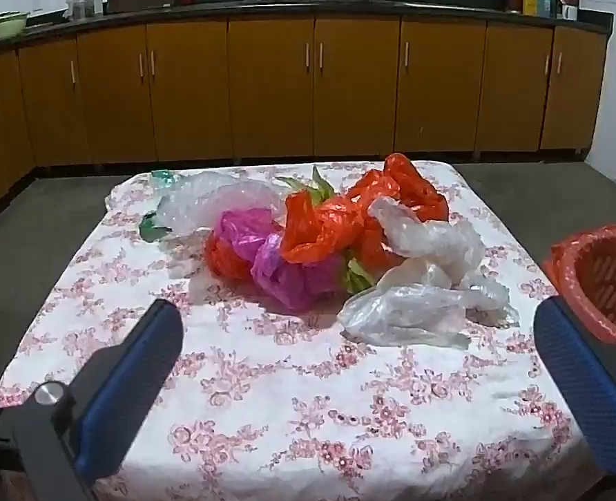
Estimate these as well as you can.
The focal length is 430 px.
**How far is the point at (316, 419) from me, looking through this camera in millimetres? No need to be exact.**
298 mm.

**What's the z-distance of the point at (449, 124) from the camera in millimetres? No need to be exact.**
1880 mm.

**Which is farther from the spot the photo was taken from, the point at (581, 77) or the point at (224, 478)?**
The point at (581, 77).

**For this image, is the point at (361, 414) less than 500 mm away from the camera? Return a boolean.**
True

